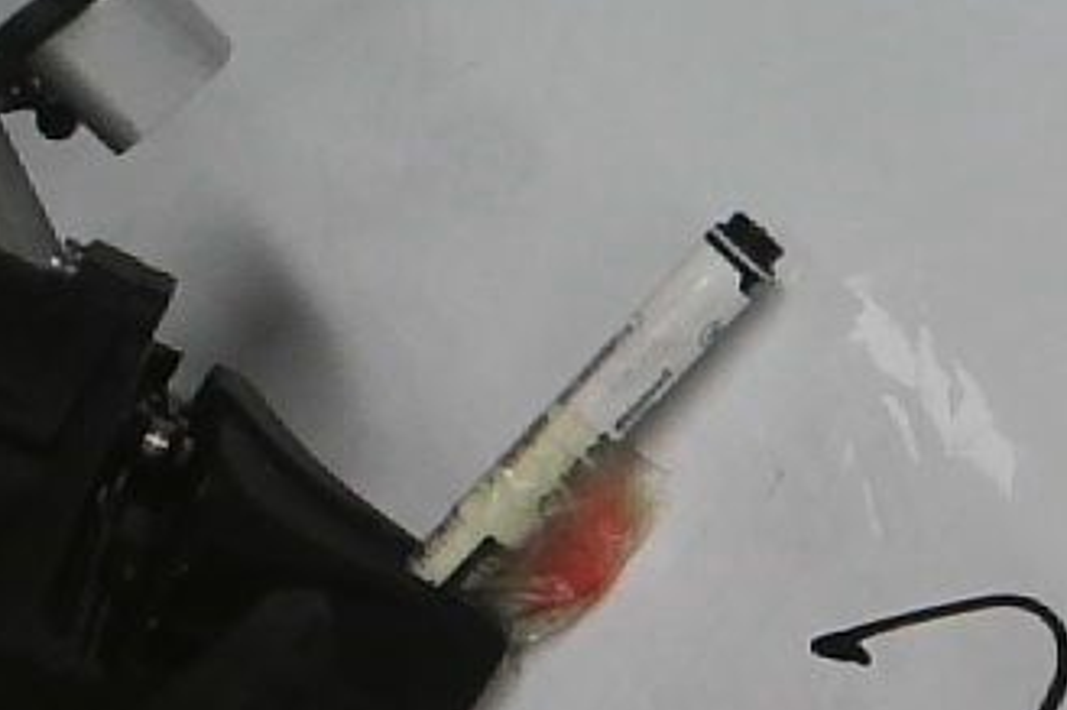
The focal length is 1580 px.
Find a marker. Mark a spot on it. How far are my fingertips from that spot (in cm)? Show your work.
Where the fingertips would meet: at (781, 692), depth ≈ 11.7 cm
Marker: at (728, 270), depth ≈ 32.6 cm
Forward = object depth − fingertip depth = 32.6 − 11.7 = 20.9 cm
Right of the fingertips ≈ -1.0 cm
Down from the fingertips ≈ -3.0 cm
Distance = √(forward² + right² + down²) = √(20.9² + (-1.0)² + (-3.0)²) = 21.1 cm
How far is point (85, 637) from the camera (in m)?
0.247
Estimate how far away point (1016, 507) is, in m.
0.280
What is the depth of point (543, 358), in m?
0.351
